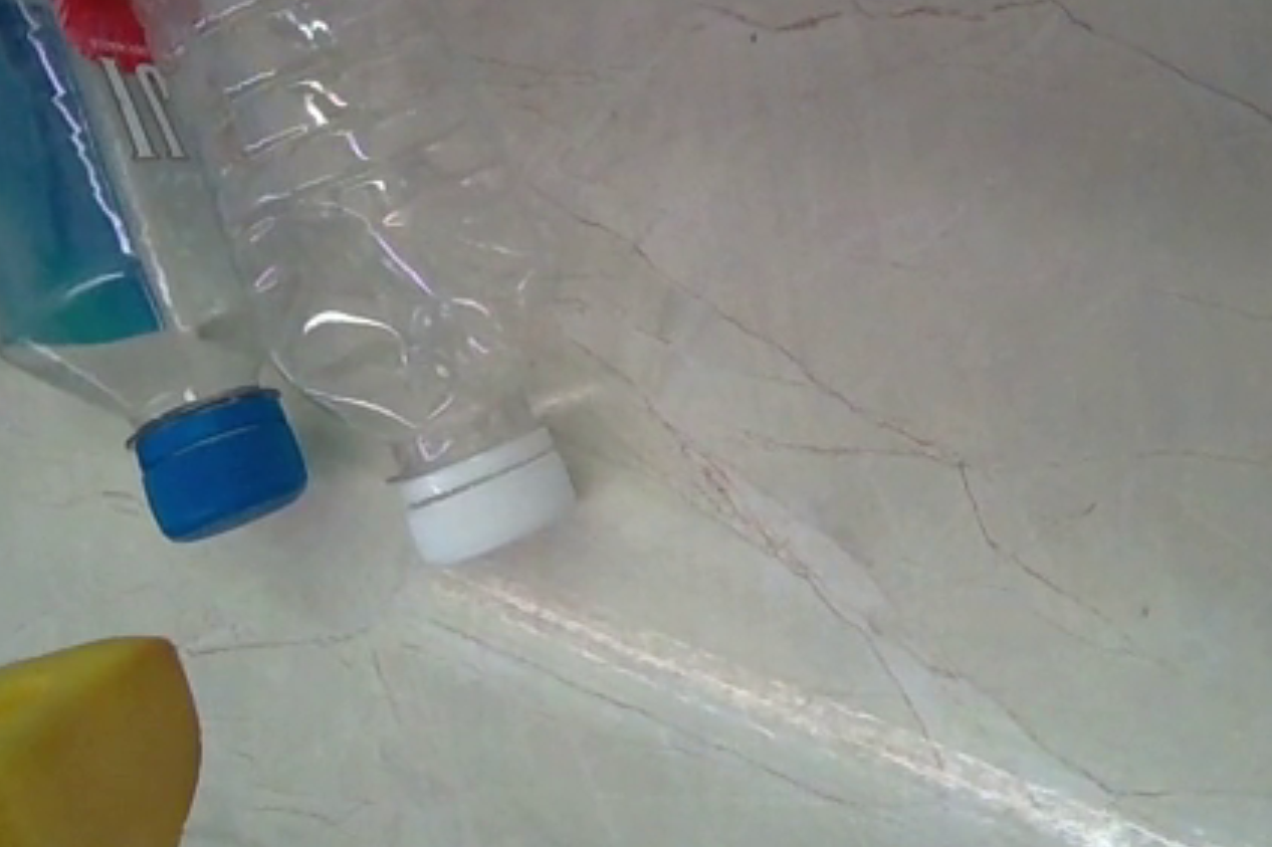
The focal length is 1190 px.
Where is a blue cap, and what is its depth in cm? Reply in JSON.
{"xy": [221, 459], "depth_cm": 23.4}
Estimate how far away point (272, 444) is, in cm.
24.1
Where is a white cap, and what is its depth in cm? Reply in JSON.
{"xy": [477, 504], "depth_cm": 22.0}
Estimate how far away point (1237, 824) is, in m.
0.20
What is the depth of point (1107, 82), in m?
0.21
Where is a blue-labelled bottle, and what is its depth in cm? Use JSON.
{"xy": [82, 200], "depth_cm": 23.2}
